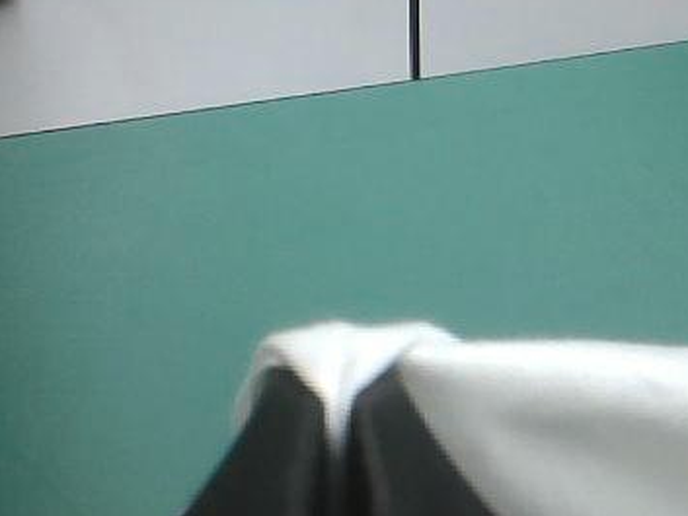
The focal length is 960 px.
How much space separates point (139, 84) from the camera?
1.815 m

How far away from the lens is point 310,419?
0.101 m

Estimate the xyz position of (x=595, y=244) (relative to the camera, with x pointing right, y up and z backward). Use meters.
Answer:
(0.176, 0.010, -0.681)

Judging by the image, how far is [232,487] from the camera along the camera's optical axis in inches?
3.47

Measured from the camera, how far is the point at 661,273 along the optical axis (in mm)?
672

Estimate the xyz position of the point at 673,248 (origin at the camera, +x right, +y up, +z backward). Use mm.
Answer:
(233, 8, -690)

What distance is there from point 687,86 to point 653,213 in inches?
6.52

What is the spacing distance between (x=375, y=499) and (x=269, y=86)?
1.816 m

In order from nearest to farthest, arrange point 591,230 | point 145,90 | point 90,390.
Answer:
point 90,390, point 591,230, point 145,90

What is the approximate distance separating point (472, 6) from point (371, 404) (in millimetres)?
2130

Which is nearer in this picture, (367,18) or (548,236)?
(548,236)

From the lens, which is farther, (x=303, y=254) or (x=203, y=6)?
(x=203, y=6)

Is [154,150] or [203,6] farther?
[203,6]

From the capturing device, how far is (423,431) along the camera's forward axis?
0.324 feet

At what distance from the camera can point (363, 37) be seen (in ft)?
6.554

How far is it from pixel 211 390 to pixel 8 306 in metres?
0.135

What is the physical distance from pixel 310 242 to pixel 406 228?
69 millimetres

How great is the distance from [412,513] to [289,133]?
2.101 ft

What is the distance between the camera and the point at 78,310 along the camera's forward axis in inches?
23.19

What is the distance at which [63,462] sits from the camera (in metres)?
0.526

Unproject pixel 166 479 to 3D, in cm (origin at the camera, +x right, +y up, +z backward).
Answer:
(-9.5, -11.8, -52.8)

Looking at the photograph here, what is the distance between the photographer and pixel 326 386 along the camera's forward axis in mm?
109

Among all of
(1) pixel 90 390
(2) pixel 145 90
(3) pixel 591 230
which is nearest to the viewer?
(1) pixel 90 390
